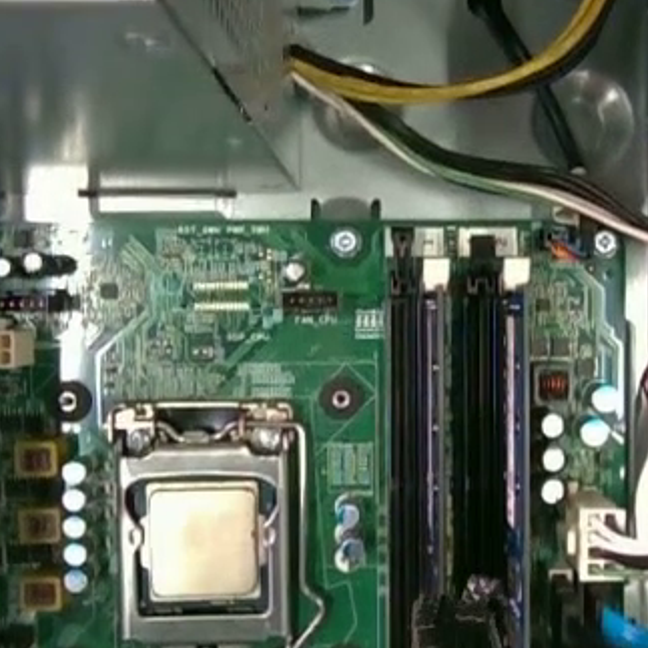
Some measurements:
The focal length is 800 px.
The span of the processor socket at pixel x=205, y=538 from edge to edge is 4.7 centimetres.
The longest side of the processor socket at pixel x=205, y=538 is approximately 6.6 centimetres.
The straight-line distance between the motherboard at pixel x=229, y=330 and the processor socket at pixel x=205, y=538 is 5.7 centimetres.
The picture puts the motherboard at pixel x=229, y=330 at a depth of 22.1 centimetres.
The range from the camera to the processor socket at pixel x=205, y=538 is 21.6 centimetres.
